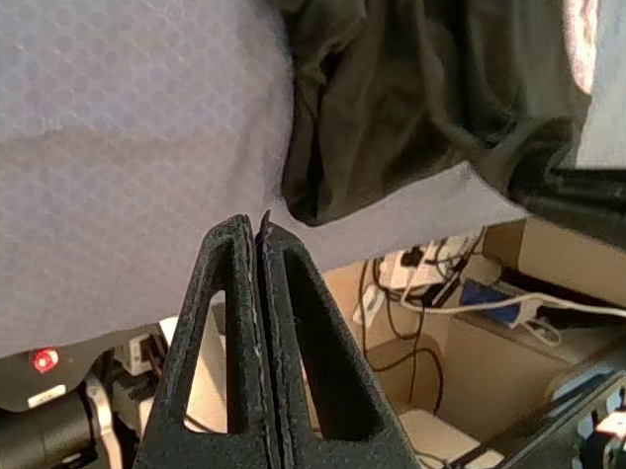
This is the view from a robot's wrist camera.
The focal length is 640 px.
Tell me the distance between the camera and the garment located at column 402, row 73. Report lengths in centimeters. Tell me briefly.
29.8 centimetres.
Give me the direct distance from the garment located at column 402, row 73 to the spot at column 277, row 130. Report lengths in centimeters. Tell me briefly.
Around 6.0 centimetres, point to point.
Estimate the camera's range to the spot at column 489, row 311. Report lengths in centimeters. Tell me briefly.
Maybe 158.3 centimetres.
